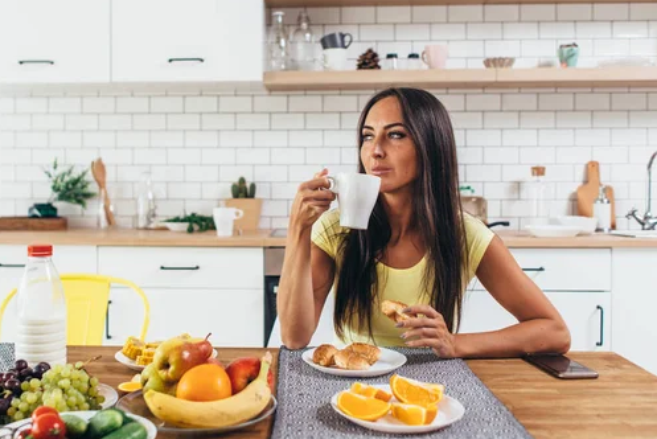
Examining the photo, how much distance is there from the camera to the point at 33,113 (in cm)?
379

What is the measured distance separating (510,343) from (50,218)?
2.68 m

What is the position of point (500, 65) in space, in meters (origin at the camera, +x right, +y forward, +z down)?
(0.83, 3.50, -0.75)

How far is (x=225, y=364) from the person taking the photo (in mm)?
1468

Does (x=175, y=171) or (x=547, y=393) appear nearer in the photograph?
(x=547, y=393)

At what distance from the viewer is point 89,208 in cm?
382

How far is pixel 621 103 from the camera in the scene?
3.74 m

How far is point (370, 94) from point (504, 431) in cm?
285

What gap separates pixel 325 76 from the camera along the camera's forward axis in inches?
135

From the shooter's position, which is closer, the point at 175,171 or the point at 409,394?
the point at 409,394

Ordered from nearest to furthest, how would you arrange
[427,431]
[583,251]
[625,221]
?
[427,431] → [583,251] → [625,221]

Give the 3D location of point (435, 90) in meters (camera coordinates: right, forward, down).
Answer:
(0.55, 3.72, -0.67)

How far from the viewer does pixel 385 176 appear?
6.34ft

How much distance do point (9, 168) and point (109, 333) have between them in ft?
4.27

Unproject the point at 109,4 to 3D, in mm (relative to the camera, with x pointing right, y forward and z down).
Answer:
(-1034, 3348, -1012)

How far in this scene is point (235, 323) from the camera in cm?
311

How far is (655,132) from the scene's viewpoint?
3735 millimetres

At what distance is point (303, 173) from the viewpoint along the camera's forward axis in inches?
149

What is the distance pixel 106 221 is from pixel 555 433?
310 cm

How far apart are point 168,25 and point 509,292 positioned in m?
2.24

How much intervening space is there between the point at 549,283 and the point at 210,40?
1892 millimetres

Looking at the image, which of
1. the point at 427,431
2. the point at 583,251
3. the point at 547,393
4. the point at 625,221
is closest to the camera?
the point at 427,431
